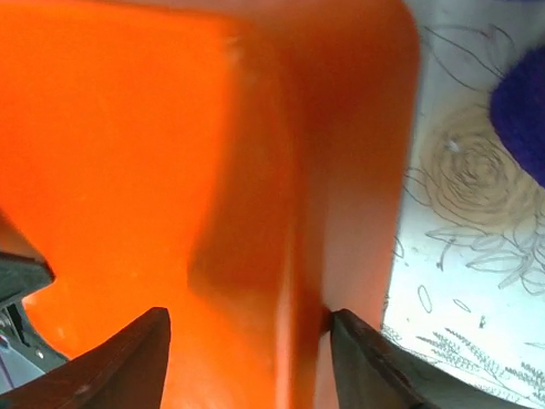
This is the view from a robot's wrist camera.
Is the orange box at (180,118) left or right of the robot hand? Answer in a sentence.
With respect to the fingers, the orange box is located on the left.
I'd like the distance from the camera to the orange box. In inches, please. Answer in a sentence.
Measured from the camera, the orange box is 4.6 in away.
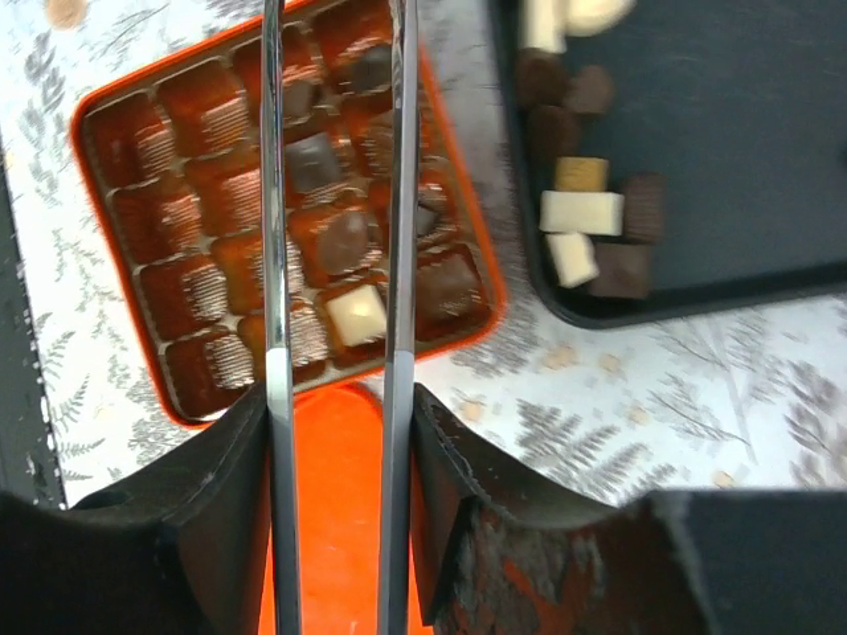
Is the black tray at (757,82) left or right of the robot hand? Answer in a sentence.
With respect to the fingers, the black tray is located on the right.
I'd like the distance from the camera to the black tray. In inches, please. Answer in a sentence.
Measured from the camera, the black tray is 11.5 in away.
